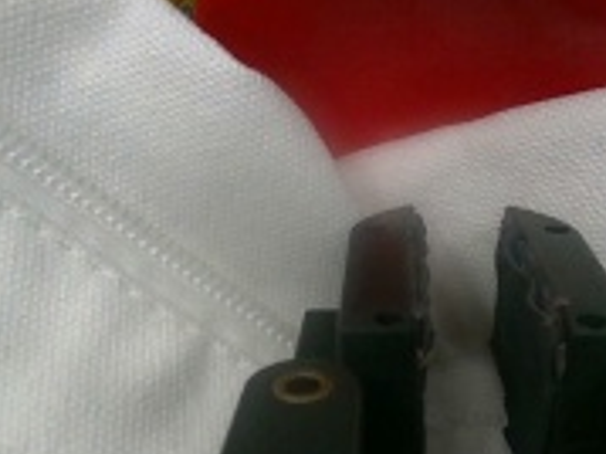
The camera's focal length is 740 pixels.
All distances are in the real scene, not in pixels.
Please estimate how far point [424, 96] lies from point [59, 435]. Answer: About 7.0 cm
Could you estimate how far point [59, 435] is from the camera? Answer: About 10.1 cm
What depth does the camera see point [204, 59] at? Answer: About 10.0 cm
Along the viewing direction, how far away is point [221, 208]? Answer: About 10.6 cm
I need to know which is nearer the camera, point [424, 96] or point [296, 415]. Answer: Point [296, 415]
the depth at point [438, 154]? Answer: About 11.2 cm
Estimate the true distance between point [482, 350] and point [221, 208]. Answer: About 4.1 cm
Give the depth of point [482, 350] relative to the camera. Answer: About 9.8 cm
